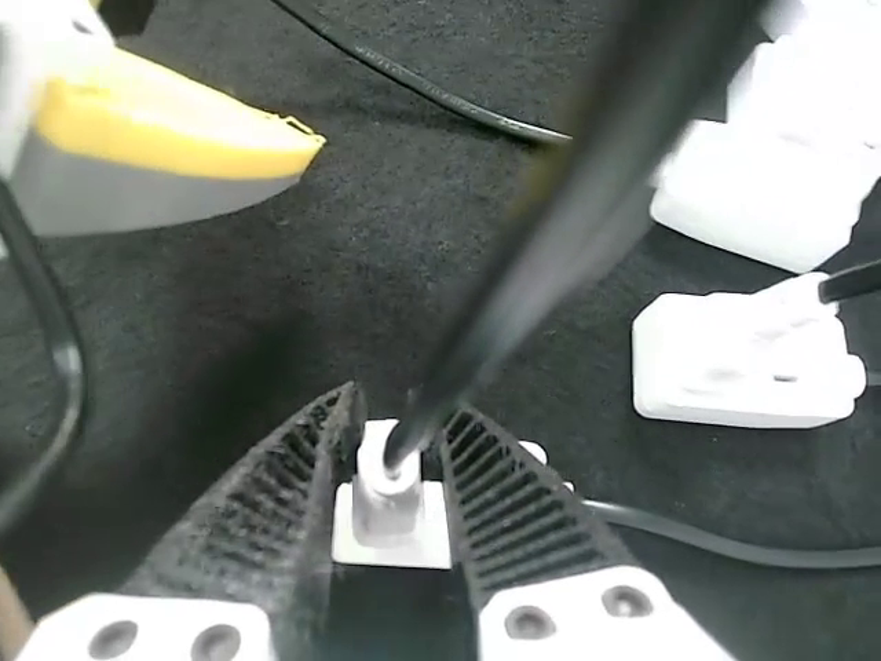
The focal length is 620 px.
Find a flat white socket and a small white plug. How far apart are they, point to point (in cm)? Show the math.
Flat white socket: at (737, 362), depth ≈ 14.1 cm
Small white plug: at (391, 522), depth ≈ 12.3 cm
Gap across the image ≈ 8.2 cm
Depth gap = 14.1 − 12.3 = 1.8 cm
Total distance = √(gap across the image² + depth gap²) = √(8.2² + 1.8²) = 8.4 cm
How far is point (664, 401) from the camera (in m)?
0.151
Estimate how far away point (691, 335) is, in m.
0.150
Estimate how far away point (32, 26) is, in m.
0.075
